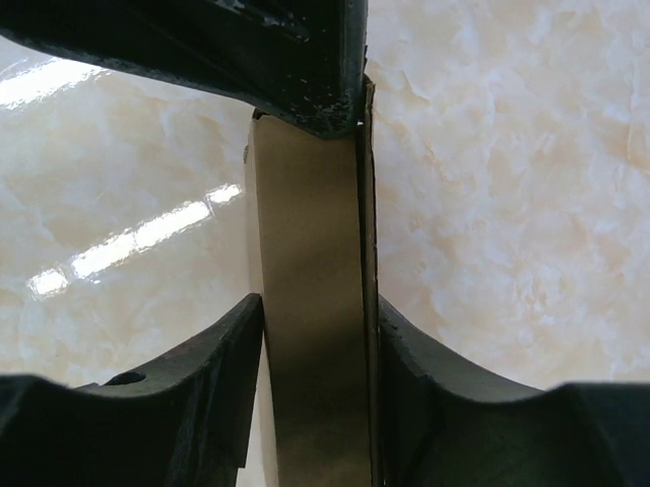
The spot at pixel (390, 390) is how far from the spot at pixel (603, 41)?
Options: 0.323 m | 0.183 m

0.323 m

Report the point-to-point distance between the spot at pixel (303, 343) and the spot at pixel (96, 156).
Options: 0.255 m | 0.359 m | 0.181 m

0.181 m

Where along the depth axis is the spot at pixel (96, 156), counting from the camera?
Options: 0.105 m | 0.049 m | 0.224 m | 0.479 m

0.224 m

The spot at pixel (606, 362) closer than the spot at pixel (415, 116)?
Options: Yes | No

No

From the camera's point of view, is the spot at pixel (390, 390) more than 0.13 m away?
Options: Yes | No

No

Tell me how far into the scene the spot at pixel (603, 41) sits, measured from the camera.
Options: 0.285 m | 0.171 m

0.285 m

